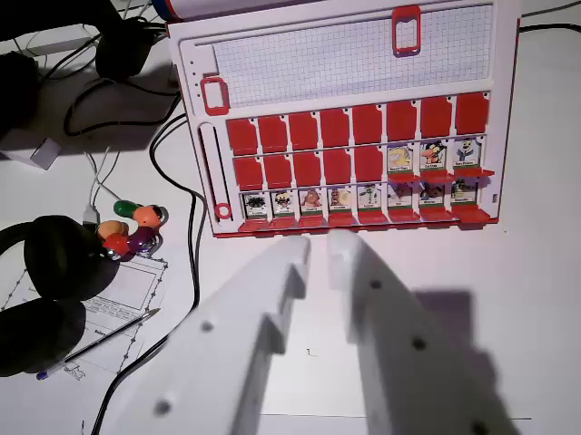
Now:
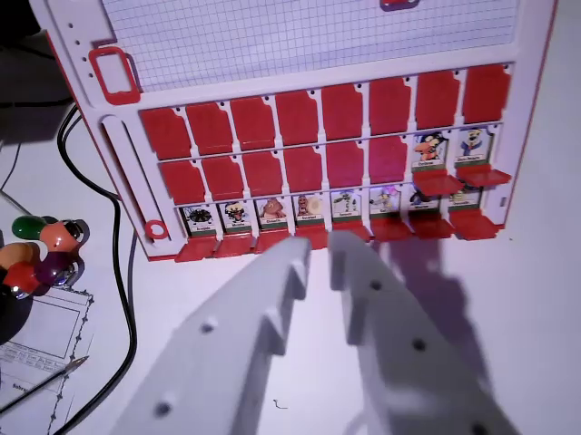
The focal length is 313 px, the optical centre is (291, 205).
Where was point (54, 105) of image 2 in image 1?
[149, 125]
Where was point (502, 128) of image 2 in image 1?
[486, 138]
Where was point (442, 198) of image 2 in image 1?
[445, 194]
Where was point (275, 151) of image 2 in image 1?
[317, 152]
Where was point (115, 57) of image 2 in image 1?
[217, 84]
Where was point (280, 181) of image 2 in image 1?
[319, 175]
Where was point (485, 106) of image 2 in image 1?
[472, 122]
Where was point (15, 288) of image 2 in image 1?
[111, 251]
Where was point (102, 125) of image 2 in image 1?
[199, 129]
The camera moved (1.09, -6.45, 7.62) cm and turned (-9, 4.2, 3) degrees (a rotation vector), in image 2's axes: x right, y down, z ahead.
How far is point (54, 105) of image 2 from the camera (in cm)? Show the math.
Same point in image 1: (149, 125)
Lens distortion: small
Without the rotation = (149, 125) rotated by (9, -4.2, -3) degrees = (106, 75)
Shift in x = 106 - 54 = 52 px
Pixels from centre = 106 - 291 = -185 px
Depth = (focal length * move right - pixels from centre * move ahead) / shift = (313 * 1.09 - (-185) * 7.62) / 52 = (341.17 - (-1409.7)) / 52 = 1750.87 / 52 = 33.7 cm
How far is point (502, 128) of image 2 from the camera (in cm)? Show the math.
Same point in image 1: (486, 138)
Lens distortion: small
Without the rotation = (486, 138) rotated by (9, -4.2, -3) degrees = (459, 79)
Shift in y = 79 - 128 = -49 px
Pixels from centre = 79 - 205 = -126 px
Depth = (focal length * move down - pixels from centre * move ahead) / shift = (313 * (-6.45) - (-126) * 7.62) / (-49) = (-2018.85 - (-960.12)) / (-49) = -1058.73 / (-49) = 21.6 cm
